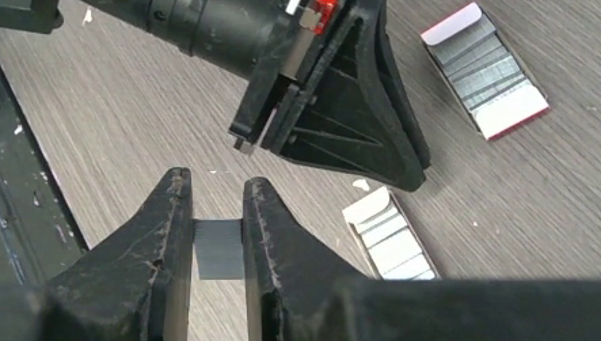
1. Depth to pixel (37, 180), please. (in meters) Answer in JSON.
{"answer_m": 0.467}
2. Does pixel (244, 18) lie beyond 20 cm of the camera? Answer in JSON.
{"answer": true}
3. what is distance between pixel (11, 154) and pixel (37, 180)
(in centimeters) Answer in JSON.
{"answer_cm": 4.1}
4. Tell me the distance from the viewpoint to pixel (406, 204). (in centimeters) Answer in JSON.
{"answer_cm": 35.5}
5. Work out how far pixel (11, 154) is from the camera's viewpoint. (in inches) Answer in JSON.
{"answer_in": 19.0}
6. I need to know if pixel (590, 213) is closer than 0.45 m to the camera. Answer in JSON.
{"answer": true}
